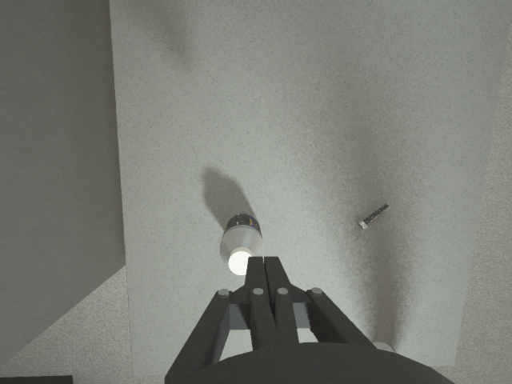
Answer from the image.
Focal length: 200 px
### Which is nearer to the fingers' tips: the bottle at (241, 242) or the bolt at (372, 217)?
bottle

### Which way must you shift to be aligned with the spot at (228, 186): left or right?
left

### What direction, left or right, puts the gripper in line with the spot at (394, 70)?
right

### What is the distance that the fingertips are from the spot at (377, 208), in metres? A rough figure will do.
0.34

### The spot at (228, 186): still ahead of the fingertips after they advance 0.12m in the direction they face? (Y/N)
Y

